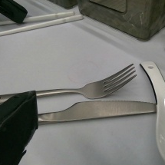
Q1. Range to the steel fork located at (x=96, y=87)?
A1. Approx. 7.3 inches.

Q2. how far is it the surface at (x=136, y=24) to the steel fork located at (x=96, y=87)
A2. Approx. 4.2 inches.

Q3. whether the surface at (x=41, y=150) is farther from the viewer than the surface at (x=14, y=8)
(yes/no)
A3. No.

Q4. I need to know which is nearer the camera, the surface at (x=137, y=87) or the surface at (x=0, y=92).
A4. The surface at (x=137, y=87).

Q5. Please tell me the depth of the surface at (x=136, y=24) as seen from the camera.
A5. Approx. 8.5 inches.

